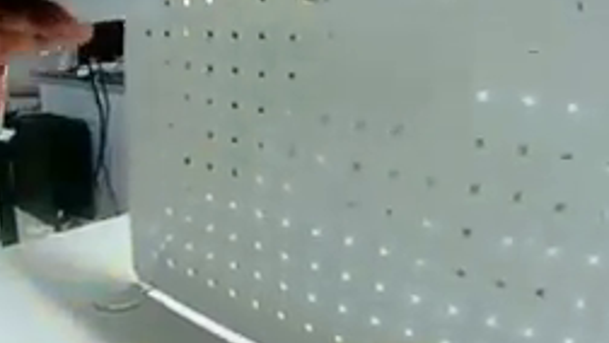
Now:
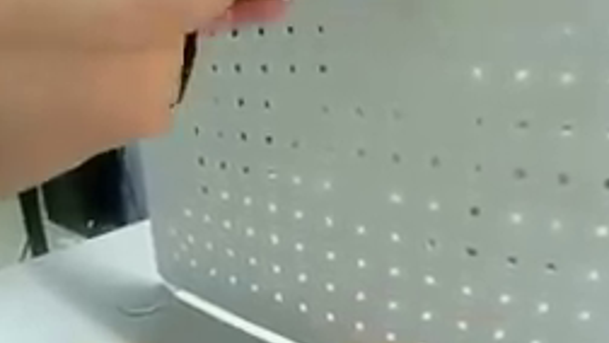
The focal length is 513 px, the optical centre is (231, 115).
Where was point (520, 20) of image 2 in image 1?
[527, 47]
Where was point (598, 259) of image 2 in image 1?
[585, 288]
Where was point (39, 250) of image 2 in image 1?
[10, 238]
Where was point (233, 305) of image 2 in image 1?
[209, 309]
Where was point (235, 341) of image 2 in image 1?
out of view
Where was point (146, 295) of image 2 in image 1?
[120, 293]
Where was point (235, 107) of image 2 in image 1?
[227, 109]
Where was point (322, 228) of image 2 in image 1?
[308, 238]
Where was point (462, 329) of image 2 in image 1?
out of view
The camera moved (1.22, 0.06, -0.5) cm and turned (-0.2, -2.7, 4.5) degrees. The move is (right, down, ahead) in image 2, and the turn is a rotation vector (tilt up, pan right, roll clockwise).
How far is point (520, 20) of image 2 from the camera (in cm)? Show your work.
Match in image 1: (527, 47)
Lens distortion: too large to triangulate
Estimated depth ≈ 22.7 cm
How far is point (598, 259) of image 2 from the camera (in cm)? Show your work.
Match in image 1: (585, 288)
Lens distortion: too large to triangulate
Estimated depth ≈ 21.1 cm
